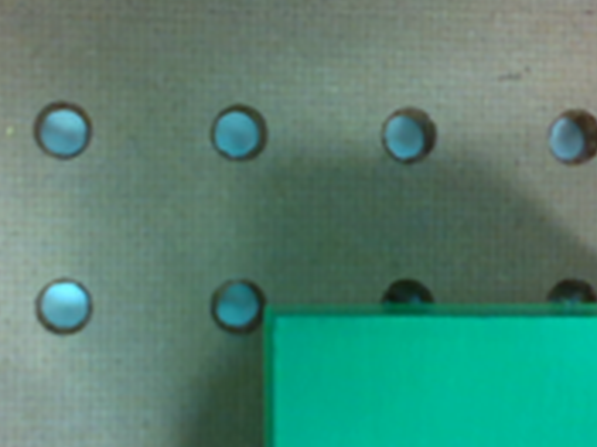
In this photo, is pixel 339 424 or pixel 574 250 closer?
pixel 339 424

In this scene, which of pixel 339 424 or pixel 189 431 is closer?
pixel 339 424

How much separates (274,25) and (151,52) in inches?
0.70

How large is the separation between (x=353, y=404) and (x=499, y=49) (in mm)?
65

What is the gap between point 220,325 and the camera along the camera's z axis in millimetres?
148

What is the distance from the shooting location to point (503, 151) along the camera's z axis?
0.15 m

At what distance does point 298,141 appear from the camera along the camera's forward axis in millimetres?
150

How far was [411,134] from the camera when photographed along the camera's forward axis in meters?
0.15

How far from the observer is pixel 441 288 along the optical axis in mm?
153

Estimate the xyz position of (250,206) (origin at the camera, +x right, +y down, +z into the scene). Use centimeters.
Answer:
(-0.7, -0.2, 14.9)

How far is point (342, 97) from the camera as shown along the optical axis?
0.497 ft

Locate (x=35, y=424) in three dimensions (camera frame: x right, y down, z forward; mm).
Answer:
(-37, 28, 144)

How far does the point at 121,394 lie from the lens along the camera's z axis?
14.6 centimetres

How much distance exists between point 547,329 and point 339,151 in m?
0.05

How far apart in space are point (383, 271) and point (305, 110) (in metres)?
0.03

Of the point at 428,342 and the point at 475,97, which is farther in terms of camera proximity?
the point at 475,97

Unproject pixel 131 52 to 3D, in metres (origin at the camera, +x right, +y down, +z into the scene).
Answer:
(-0.023, -0.024, 0.147)

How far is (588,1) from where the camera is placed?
0.517ft

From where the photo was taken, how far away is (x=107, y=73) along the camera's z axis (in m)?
0.15
